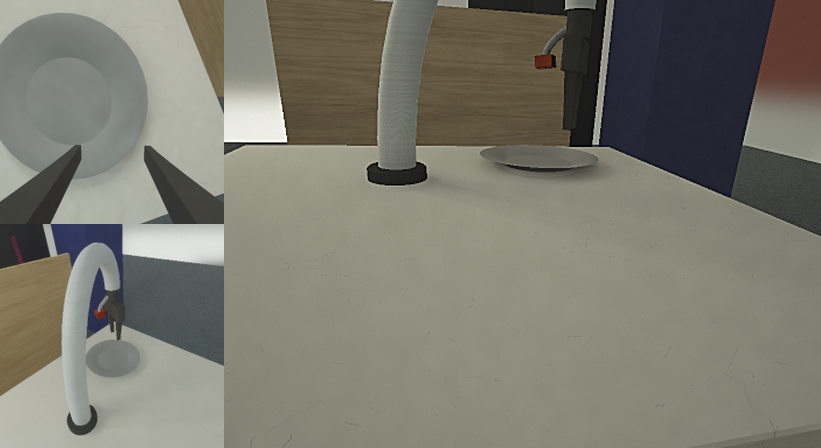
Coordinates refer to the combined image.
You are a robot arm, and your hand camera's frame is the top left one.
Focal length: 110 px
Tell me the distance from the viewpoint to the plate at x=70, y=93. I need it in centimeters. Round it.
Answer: 17 centimeters
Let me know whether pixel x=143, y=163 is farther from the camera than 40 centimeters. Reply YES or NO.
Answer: NO
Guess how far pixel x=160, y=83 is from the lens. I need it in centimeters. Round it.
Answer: 16 centimeters
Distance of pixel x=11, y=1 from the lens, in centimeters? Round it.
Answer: 16 centimeters
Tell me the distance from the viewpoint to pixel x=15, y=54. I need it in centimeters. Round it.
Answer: 16 centimeters
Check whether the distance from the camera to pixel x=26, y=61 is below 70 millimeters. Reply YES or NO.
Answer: NO
